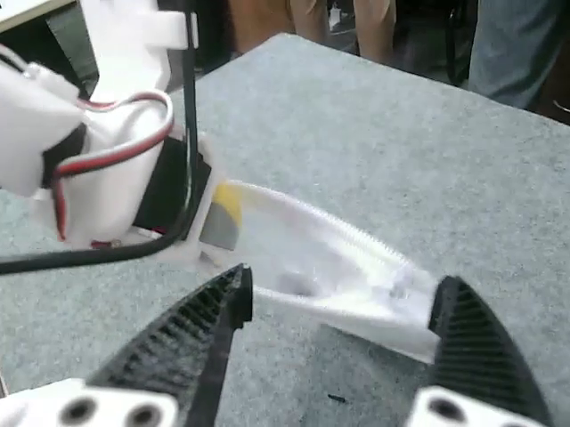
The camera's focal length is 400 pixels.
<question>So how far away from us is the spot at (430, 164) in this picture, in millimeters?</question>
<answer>426 mm or so.</answer>
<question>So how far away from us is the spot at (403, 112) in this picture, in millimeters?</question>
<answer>486 mm or so.</answer>
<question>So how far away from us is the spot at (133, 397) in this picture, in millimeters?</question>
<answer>76 mm or so.</answer>
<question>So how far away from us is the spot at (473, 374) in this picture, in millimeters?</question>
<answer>84 mm or so.</answer>
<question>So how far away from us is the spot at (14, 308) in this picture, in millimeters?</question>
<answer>402 mm or so.</answer>
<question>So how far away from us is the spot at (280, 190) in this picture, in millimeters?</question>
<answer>439 mm or so.</answer>
